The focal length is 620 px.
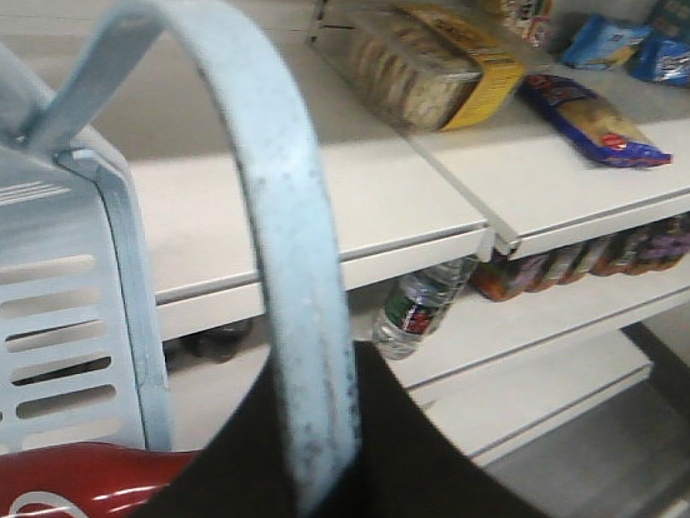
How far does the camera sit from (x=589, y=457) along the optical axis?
1471 millimetres

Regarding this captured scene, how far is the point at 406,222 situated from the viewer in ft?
1.896

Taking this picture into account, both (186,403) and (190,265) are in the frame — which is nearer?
(190,265)

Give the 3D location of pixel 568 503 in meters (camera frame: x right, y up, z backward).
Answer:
(0.466, -0.511, -1.351)

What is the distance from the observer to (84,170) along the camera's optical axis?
22.0cm

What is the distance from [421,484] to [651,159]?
86.2 cm

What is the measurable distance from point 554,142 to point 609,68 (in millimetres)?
351

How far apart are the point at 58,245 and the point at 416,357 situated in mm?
690

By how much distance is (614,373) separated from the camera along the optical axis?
1423mm

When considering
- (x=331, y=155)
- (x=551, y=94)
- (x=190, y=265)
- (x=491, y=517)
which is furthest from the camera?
(x=551, y=94)

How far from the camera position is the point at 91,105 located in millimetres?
152

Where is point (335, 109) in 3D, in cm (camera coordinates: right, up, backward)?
(-1.0, 16.8, -68.6)

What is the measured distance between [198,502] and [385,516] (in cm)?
2.0

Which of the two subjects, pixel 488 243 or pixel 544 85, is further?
pixel 544 85

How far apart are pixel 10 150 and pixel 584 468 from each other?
1.495 meters

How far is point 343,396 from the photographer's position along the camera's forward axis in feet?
0.262

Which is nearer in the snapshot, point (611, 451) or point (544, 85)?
point (544, 85)

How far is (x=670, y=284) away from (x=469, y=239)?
897mm

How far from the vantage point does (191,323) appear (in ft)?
1.462

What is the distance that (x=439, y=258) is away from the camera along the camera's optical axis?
0.598 meters

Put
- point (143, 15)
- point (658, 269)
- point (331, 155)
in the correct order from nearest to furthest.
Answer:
point (143, 15) < point (331, 155) < point (658, 269)

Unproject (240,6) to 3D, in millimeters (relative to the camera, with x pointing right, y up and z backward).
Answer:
(-116, 281, -673)

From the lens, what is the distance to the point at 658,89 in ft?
3.757
